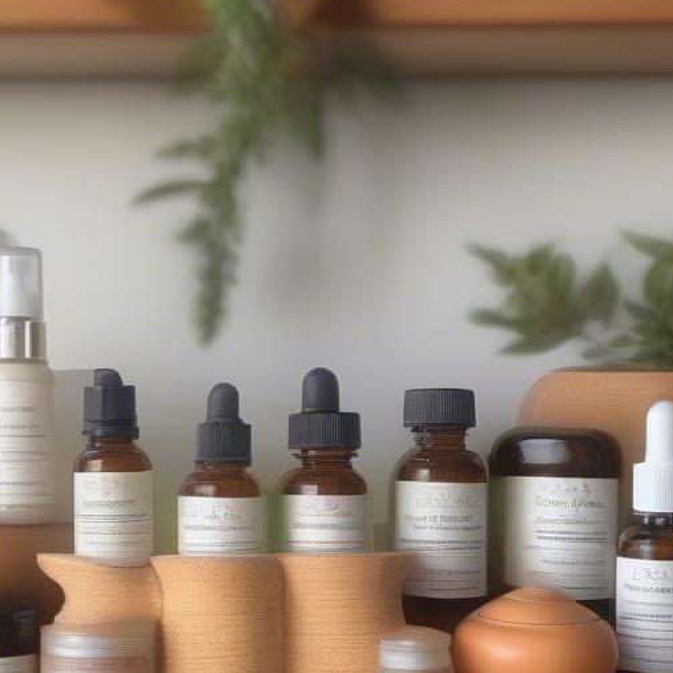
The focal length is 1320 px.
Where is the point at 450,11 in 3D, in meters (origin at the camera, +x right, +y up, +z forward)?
(0.06, 0.16, 0.66)

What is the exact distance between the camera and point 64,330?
2.48ft

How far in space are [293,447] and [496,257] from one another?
0.66 ft

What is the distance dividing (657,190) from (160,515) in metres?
0.35

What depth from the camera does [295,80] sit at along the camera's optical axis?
2.44ft

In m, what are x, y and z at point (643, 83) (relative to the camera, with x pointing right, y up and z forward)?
(0.18, 0.15, 0.80)

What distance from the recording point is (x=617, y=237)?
2.61 ft

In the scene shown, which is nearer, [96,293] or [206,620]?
[206,620]

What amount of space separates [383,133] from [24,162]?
0.21 meters

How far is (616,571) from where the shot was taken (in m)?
0.64

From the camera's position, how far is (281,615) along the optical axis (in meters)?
0.59

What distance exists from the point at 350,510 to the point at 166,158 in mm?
252

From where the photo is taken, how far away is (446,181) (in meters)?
0.78

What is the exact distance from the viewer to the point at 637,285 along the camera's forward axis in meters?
0.79

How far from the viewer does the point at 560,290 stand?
77cm

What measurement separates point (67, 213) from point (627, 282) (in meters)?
0.33

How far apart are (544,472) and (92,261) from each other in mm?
288

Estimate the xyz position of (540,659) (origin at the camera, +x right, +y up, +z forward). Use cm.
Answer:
(9, -14, 58)

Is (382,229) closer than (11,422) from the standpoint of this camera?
No

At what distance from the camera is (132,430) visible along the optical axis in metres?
0.63
